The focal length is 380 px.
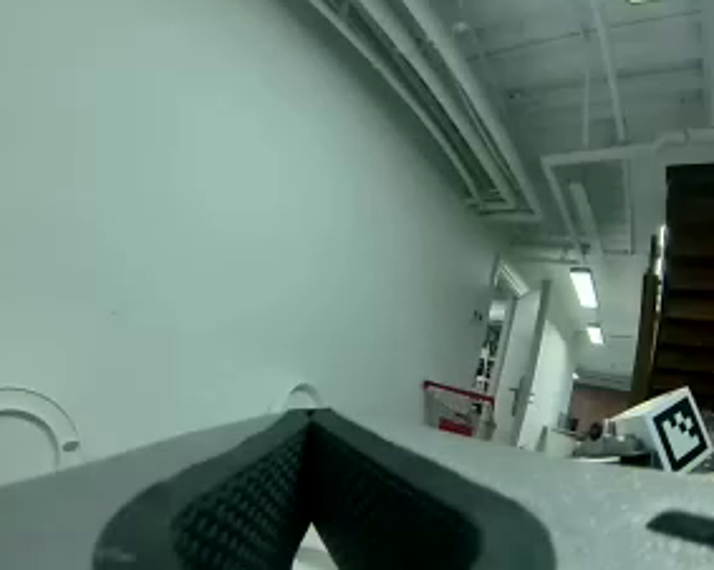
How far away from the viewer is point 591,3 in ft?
3.896

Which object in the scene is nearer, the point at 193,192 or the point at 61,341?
the point at 61,341

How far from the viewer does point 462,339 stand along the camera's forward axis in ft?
9.698

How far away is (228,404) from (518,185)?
7.141ft

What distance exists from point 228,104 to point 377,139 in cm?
90.7

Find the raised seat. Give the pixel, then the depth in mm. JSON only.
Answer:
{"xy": [16, 435], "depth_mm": 685}

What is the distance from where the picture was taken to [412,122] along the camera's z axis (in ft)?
7.111

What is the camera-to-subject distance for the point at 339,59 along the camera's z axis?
1.654 m

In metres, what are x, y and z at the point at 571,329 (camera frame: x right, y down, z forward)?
(2.674, 0.596, 4.580)

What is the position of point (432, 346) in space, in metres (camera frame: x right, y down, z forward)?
(0.510, 0.419, 2.588)

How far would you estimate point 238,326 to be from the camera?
1.407 meters

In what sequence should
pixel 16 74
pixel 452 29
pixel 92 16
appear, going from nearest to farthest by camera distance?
1. pixel 16 74
2. pixel 92 16
3. pixel 452 29

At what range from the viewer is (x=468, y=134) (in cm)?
203.0

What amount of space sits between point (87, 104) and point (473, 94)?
1.668 metres

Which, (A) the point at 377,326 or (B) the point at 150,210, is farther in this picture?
(A) the point at 377,326

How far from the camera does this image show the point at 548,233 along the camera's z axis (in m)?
3.285

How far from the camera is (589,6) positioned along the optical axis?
135.9 cm

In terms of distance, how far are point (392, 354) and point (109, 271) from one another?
1.589m
